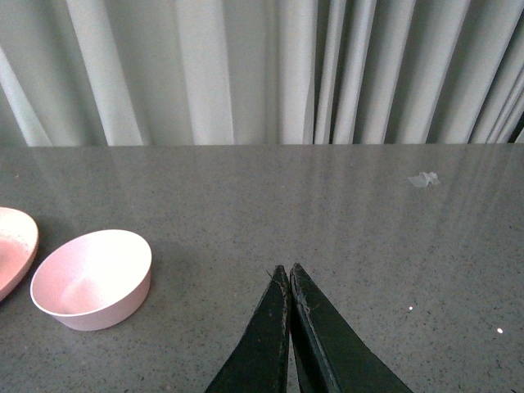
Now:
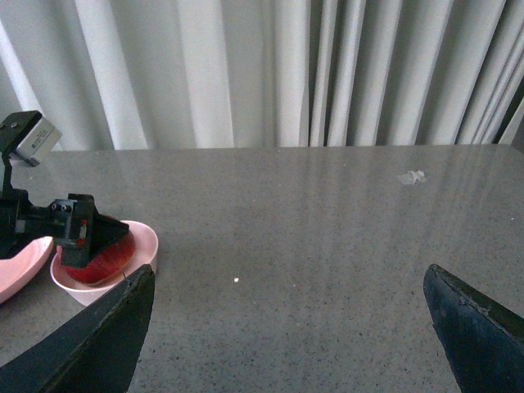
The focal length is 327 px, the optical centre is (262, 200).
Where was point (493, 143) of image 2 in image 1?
[509, 142]
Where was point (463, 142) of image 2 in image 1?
[478, 140]
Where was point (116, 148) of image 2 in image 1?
[109, 144]
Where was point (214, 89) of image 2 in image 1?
[213, 82]
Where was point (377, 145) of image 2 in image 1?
[386, 143]
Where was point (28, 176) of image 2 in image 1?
[14, 174]
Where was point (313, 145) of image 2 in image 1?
[318, 142]
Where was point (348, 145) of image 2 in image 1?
[355, 142]
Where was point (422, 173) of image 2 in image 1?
[434, 175]
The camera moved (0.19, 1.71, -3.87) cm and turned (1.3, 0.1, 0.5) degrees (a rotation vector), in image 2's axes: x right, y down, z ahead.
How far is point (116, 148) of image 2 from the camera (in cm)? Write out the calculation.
In image 1: (109, 144)
Lens distortion: small
With the camera's turn undone = (109, 144) rotated by (-1.3, -0.1, -0.5) degrees = (108, 153)
Parallax in x = 108 − 116 = -8 px, too small to triangulate
Estimated depth ≈ 74.9 cm
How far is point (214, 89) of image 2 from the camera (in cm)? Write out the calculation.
In image 1: (213, 82)
Lens distortion: small
With the camera's turn undone = (213, 82) rotated by (-1.3, -0.1, -0.5) degrees = (212, 91)
Parallax in x = 212 − 214 = -2 px, too small to triangulate
Estimated depth ≈ 66.3 cm
